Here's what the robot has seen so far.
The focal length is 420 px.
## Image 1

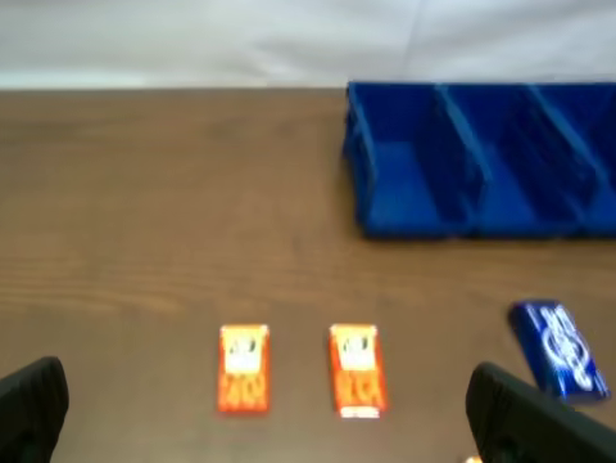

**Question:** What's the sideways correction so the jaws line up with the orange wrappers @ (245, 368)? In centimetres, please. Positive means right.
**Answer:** -2.0

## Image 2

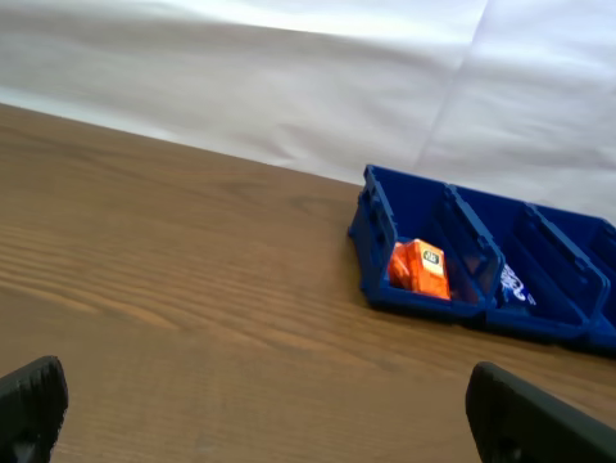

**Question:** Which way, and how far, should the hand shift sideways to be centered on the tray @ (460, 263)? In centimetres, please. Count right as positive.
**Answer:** +17.7

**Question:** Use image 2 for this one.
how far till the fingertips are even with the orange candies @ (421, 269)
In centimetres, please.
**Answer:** 26.6

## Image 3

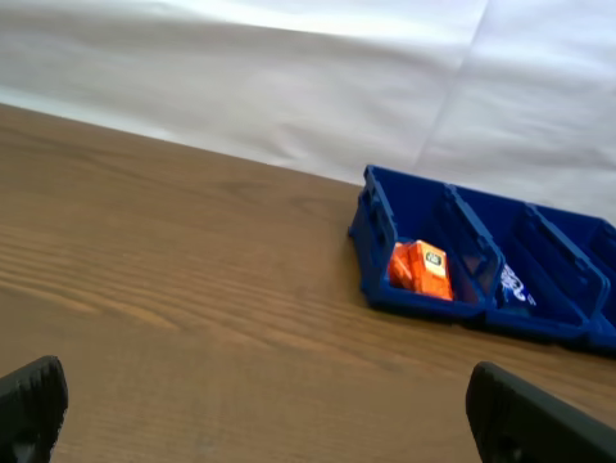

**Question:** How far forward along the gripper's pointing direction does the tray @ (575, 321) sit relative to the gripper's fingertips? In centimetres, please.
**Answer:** 24.4

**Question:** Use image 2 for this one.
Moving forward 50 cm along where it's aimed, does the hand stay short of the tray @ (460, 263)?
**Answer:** No.

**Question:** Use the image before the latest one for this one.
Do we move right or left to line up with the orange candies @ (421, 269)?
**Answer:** right

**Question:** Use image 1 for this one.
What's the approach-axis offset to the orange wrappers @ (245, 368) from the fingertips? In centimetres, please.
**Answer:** 16.1

